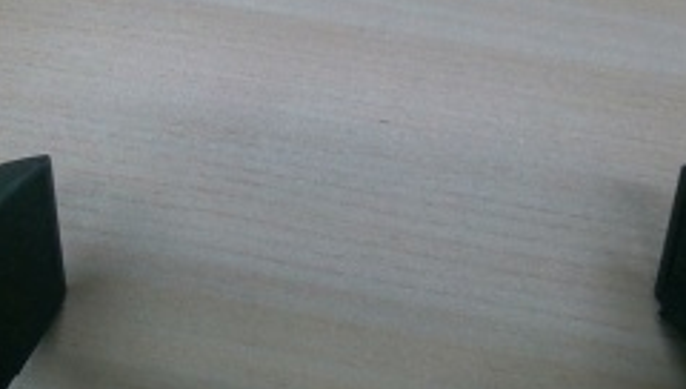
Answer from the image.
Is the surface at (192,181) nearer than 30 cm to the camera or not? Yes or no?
yes
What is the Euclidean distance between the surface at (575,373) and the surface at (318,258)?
5.8 cm
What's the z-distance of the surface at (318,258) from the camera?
14.0 cm
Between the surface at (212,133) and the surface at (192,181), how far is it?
1.4 cm
